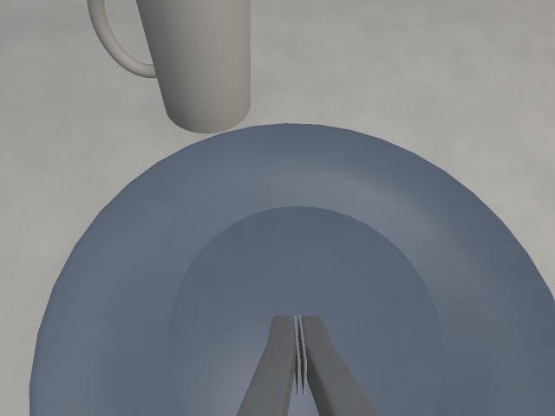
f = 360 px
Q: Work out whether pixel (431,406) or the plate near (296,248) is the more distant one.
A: plate near (296,248)
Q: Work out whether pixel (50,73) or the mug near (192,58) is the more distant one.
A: pixel (50,73)
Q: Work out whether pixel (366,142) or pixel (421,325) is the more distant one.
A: pixel (366,142)
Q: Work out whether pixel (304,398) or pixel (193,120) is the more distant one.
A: pixel (193,120)
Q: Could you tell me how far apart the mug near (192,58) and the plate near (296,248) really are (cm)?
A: 13.2
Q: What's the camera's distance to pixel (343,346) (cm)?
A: 19.2
